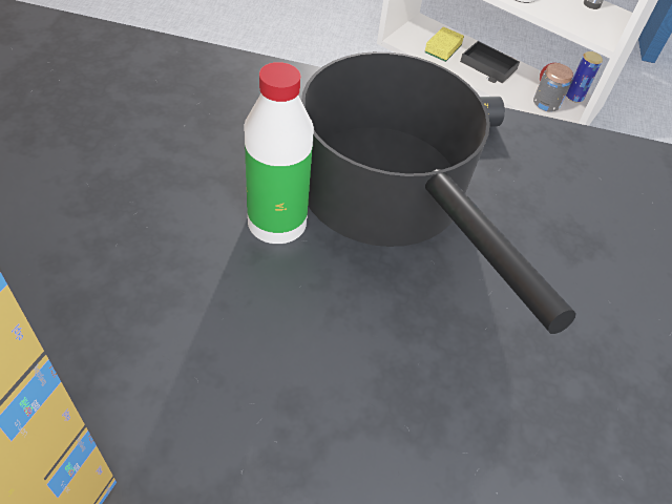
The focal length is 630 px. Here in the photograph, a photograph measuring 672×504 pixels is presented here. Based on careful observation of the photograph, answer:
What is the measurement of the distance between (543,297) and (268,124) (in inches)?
9.32

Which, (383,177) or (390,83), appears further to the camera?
(390,83)

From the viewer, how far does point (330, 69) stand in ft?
1.968

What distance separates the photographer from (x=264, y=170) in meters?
0.510

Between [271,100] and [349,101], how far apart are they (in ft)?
0.636

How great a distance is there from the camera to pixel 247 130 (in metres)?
0.497

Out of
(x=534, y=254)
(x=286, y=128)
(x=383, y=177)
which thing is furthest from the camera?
(x=534, y=254)

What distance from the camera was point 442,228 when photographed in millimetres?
600

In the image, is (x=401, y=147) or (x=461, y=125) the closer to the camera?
(x=461, y=125)

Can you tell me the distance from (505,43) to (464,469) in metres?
1.707

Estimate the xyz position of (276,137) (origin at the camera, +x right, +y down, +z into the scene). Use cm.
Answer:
(-4.5, -8.7, 48.5)

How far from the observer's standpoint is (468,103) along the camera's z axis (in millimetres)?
601

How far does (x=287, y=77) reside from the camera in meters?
0.467

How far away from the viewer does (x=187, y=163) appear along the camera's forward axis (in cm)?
63.2

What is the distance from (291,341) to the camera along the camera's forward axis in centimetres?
51.8

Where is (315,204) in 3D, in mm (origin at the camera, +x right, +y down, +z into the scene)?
(-19, -45, 593)

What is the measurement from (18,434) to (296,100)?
292 mm
